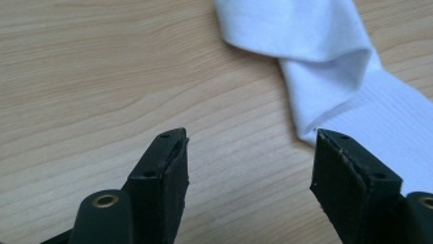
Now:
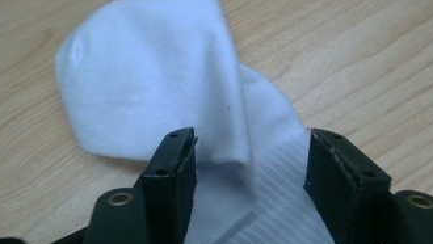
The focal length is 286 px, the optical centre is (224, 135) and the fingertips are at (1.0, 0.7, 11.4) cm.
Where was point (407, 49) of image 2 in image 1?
out of view
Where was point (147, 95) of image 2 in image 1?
[286, 16]
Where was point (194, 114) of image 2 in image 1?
[320, 33]
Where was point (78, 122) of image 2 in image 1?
[234, 24]
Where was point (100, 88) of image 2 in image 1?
[255, 6]
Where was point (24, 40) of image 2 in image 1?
out of view
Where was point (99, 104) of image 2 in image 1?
[252, 15]
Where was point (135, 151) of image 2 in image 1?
[272, 50]
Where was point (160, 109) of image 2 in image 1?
[294, 26]
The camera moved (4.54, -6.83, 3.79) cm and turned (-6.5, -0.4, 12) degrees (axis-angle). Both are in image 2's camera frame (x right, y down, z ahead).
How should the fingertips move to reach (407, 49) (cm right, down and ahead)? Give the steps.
Same point in image 1: out of view, so can't triangulate
Estimated depth ≈ 14.0 cm
Right of the camera = (x − centre x) × depth ÷ focal length = (407 − 224) × 14.0 ÷ 286 = 9.0 cm
Down from the camera = (y − centre y) × depth ÷ focal length = (49 − 135) × 14.0 ÷ 286 = -4.2 cm
Offset = (right, down, depth) − fingertips = (9.0, -4.2, 14.0) − (1.0, 0.7, 11.4) = (8.0, -4.9, 2.6) cm
Is that point where the fingertips would close? no
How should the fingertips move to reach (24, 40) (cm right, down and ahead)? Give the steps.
Same point in image 1: out of view, so can't triangulate
Estimated depth ≈ 15.5 cm
Right of the camera ≈ -11.0 cm
Down from the camera ≈ -5.2 cm
Offset = (right, down, depth) − fingertips = (-11.0, -5.2, 15.5) − (1.0, 0.7, 11.4) = (-12.0, -5.9, 4.1) cm
Is that point where the fingertips would close? no
